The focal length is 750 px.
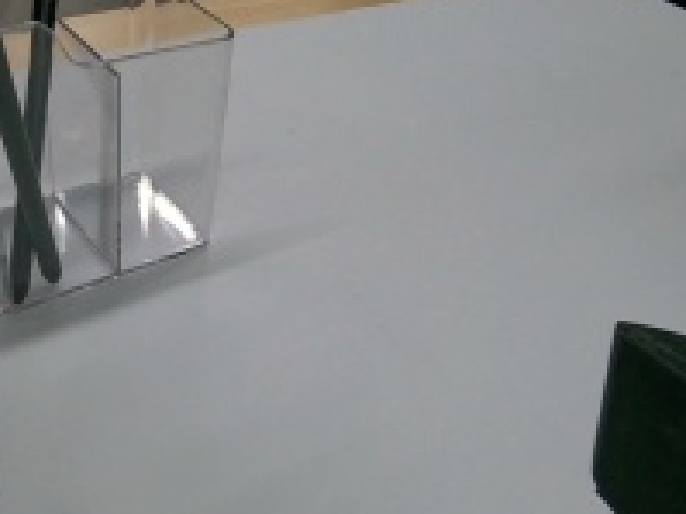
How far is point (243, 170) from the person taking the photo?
0.337 meters

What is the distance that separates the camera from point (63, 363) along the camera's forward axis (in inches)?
9.09

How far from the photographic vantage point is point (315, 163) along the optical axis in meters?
0.354

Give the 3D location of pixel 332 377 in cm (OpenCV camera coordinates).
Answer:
(-0.4, 4.0, 25.1)

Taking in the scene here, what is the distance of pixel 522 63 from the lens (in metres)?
0.485

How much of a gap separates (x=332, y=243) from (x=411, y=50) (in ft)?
0.677

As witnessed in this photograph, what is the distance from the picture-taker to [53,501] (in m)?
0.192

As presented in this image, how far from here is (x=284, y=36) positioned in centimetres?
45.7

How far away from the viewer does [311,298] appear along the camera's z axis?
28.1 cm

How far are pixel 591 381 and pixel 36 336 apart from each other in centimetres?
19.3

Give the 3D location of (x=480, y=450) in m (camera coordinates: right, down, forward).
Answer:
(0.042, 0.061, 0.242)

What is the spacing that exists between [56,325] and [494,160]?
0.232 meters

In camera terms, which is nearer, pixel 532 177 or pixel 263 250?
pixel 263 250

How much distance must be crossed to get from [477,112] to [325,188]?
0.123 metres

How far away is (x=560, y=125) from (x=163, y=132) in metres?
0.255

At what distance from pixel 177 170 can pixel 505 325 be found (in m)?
0.133

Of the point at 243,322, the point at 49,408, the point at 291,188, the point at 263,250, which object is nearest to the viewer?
the point at 49,408

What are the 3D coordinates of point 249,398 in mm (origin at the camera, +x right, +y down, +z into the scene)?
(-30, 45, 237)

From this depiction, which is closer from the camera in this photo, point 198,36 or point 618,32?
point 198,36

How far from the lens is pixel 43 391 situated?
0.220 metres

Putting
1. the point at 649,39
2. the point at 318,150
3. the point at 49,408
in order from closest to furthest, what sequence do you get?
the point at 49,408 < the point at 318,150 < the point at 649,39

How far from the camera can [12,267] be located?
0.758 ft

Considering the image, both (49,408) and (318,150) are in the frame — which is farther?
(318,150)
